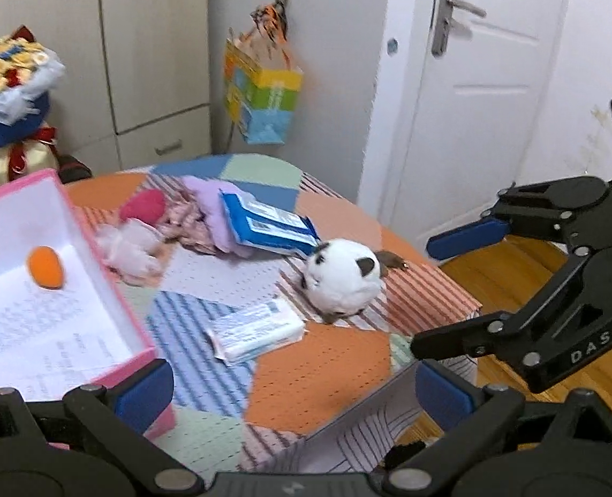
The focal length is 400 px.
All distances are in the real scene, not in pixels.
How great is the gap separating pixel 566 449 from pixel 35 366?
395mm

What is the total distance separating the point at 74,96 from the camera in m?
0.89

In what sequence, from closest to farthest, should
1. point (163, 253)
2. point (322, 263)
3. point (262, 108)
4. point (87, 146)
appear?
point (322, 263) < point (163, 253) < point (262, 108) < point (87, 146)

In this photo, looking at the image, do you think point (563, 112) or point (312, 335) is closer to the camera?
point (312, 335)

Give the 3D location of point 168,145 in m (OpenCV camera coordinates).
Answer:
(-0.443, -0.339, 1.224)

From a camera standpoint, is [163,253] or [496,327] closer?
[496,327]

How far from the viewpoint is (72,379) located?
298 mm

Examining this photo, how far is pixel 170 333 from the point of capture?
35.9 centimetres

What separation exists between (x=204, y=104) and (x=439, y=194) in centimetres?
80.9

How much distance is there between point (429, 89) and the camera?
0.87 m

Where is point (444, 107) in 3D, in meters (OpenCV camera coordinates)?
(0.356, -0.365, 0.945)

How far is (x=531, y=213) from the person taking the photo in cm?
21.2

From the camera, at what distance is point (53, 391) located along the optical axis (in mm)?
284

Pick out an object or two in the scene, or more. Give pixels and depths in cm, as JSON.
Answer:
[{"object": "pink box", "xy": [91, 297], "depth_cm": 37.3}, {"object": "panda plush", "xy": [342, 283], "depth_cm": 36.4}]

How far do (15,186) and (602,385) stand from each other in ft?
5.28

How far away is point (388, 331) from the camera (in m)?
0.39

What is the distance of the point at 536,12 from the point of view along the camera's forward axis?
95.4 centimetres

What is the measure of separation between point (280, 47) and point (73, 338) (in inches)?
31.97
